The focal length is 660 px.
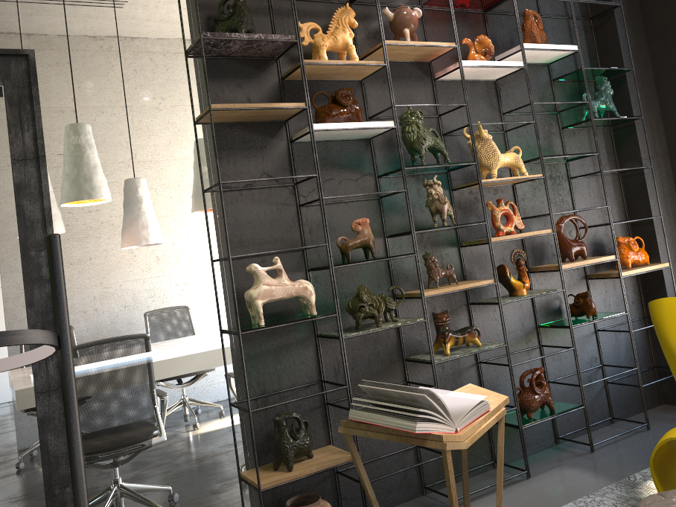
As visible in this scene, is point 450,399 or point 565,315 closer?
point 450,399

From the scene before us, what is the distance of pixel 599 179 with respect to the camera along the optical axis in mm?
4469

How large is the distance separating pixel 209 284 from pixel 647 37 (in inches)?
140

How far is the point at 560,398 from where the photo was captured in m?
4.14

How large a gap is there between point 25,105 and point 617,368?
151 inches

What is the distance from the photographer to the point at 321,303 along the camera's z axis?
3.43 metres

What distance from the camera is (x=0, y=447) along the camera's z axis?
2.81 metres

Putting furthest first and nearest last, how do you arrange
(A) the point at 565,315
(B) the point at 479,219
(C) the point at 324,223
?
1. (A) the point at 565,315
2. (B) the point at 479,219
3. (C) the point at 324,223

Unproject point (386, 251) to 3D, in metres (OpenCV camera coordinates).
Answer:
(0.26, -0.01, 3.63)

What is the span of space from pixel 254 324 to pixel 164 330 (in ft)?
1.35

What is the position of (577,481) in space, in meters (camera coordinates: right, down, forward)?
(1.24, 1.17, 3.49)

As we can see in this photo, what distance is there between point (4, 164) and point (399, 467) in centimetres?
243

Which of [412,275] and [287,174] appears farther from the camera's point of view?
[412,275]

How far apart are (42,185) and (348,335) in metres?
1.53

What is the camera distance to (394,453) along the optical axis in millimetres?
3551

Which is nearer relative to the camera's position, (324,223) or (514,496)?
(324,223)

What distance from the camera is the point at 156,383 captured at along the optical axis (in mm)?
3084

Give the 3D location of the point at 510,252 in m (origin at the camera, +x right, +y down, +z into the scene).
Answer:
(1.06, -0.01, 4.04)

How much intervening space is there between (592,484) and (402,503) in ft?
3.18

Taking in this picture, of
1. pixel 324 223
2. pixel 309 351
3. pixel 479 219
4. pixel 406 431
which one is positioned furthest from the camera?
pixel 479 219

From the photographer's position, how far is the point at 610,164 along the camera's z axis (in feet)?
14.9

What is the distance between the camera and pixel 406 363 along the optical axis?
363 cm

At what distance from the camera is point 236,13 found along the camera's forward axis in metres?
3.11
